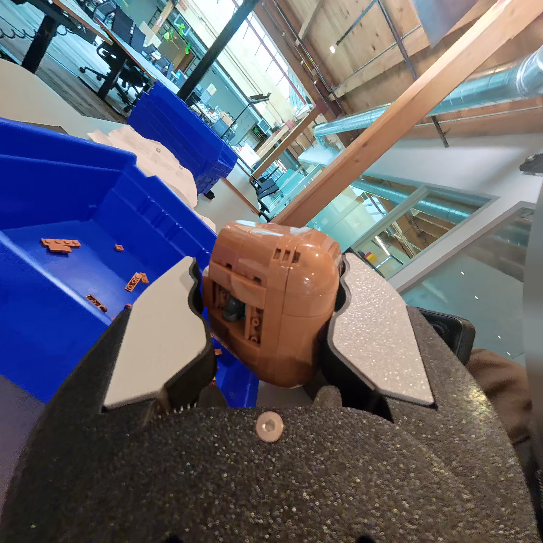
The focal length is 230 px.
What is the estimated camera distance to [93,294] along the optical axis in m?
0.227

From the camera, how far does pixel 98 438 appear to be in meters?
0.051

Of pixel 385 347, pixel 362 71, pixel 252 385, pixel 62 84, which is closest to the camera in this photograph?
pixel 385 347

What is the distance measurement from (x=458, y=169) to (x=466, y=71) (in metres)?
1.575

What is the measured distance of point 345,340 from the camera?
0.242ft

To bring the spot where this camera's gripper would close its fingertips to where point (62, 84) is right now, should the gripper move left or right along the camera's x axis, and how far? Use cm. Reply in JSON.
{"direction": "left", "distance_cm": 232.4}

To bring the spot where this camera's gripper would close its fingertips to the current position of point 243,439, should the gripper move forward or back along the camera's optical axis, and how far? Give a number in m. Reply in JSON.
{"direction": "back", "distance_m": 0.097}

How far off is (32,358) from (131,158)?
0.237 m

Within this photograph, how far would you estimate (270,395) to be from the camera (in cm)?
33.7

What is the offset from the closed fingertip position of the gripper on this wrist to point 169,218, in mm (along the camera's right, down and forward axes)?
(-130, -59, 150)

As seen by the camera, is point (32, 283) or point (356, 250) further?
point (356, 250)

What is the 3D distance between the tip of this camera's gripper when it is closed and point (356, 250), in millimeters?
3357

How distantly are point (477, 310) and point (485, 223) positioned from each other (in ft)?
2.763

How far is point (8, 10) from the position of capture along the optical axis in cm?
261.6

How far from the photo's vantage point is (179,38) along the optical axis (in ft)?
16.070

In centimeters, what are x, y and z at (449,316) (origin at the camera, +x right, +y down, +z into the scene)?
(15.4, 3.9, 19.7)

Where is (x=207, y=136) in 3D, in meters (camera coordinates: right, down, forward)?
(-0.209, -0.441, 0.742)

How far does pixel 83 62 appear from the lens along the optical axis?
3.525 meters

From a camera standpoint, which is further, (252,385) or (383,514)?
(252,385)

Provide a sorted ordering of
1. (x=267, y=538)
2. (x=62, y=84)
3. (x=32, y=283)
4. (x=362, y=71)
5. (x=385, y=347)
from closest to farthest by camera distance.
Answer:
(x=267, y=538) < (x=385, y=347) < (x=32, y=283) < (x=62, y=84) < (x=362, y=71)

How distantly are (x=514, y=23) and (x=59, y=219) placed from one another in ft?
7.965

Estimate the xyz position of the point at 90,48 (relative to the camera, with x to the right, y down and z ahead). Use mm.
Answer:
(-3391, -4170, 4265)

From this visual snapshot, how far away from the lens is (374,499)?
0.040 meters

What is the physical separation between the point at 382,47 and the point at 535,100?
2207 millimetres

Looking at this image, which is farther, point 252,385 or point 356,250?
point 356,250

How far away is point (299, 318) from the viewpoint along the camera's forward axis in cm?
8.1

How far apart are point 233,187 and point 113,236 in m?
1.543
